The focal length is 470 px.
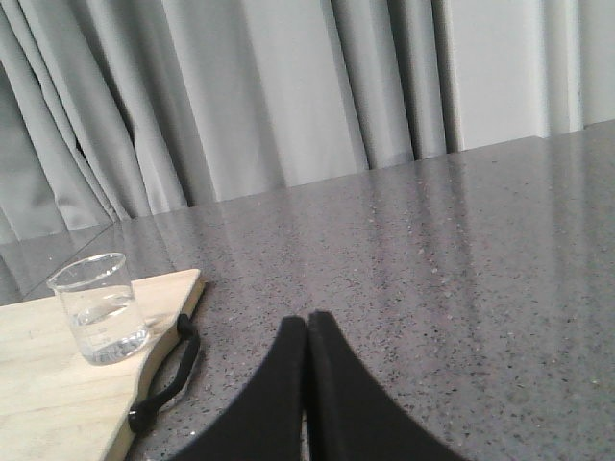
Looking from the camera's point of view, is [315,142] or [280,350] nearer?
[280,350]

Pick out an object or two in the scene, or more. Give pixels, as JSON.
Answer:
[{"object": "beaker", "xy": [99, 307]}]

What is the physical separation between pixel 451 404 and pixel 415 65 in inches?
22.71

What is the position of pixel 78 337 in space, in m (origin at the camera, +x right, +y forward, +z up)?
(-0.151, 0.307, -0.076)

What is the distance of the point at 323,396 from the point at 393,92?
0.687m

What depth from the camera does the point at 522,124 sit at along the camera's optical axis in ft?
2.400

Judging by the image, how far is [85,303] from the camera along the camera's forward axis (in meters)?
0.300

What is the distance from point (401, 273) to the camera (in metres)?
0.388

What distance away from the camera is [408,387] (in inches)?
10.10

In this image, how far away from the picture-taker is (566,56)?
0.685 metres

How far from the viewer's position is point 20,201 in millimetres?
750

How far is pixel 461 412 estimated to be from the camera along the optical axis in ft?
0.763

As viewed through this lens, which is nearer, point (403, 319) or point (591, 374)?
point (591, 374)

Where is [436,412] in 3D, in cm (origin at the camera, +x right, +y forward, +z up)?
(6.3, 23.6, -9.6)

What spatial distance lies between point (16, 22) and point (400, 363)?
2.295 ft

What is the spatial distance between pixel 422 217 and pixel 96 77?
52.7cm

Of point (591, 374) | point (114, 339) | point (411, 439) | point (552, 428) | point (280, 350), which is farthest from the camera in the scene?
point (114, 339)

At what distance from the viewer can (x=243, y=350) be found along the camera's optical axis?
0.327 m
